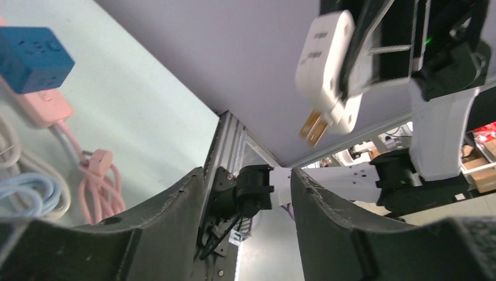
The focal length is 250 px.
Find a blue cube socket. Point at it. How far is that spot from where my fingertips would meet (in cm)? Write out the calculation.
Where the fingertips would meet: pixel (247, 173), depth ≈ 14.9 cm
Blue cube socket: pixel (37, 62), depth ≈ 30.6 cm
Ahead = object depth - fingertip depth = 30.6 - 14.9 = 15.7 cm
Right of the fingertips ≈ -26.0 cm
Down from the fingertips ≈ -11.5 cm
Total distance = √(ahead² + right² + down²) = √(15.7² + (-26.0)² + (-11.5)²) = 32.5 cm
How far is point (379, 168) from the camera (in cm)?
44.9
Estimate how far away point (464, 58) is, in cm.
24.7
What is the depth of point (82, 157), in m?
0.36
